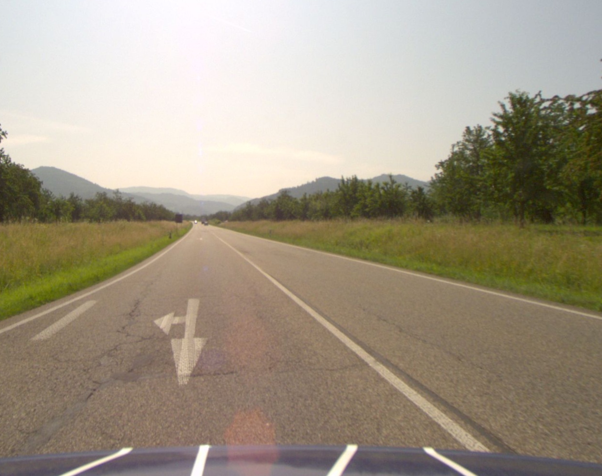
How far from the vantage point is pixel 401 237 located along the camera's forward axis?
22473 mm

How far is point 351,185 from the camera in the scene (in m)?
63.8

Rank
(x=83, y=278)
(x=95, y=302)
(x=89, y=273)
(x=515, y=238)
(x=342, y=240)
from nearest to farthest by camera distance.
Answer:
(x=95, y=302), (x=83, y=278), (x=89, y=273), (x=515, y=238), (x=342, y=240)

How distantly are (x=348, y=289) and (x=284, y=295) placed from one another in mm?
1780

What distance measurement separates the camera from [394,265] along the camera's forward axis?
16225mm

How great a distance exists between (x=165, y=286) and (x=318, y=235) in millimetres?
22168

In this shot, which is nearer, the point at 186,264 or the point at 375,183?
the point at 186,264

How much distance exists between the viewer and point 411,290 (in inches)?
442

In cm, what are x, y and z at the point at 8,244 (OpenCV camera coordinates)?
(-971, 22, 1279)

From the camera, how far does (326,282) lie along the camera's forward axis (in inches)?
480

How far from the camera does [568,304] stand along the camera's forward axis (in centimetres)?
968

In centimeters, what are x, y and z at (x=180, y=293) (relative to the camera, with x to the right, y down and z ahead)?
(-295, 132, 1018)

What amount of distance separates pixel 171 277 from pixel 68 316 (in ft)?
18.2

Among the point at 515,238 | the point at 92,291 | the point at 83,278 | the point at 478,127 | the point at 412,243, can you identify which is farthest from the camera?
the point at 478,127

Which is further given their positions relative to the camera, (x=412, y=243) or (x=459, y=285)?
(x=412, y=243)

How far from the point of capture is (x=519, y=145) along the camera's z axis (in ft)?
88.9

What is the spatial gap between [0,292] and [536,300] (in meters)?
11.8

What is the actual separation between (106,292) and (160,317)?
3.56 m

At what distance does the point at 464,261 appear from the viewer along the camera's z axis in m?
16.1

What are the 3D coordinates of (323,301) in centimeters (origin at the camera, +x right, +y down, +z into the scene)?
(35, 131, 940)

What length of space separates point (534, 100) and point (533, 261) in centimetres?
1596

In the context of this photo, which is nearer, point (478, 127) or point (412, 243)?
point (412, 243)

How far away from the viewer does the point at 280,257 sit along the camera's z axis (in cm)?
2004
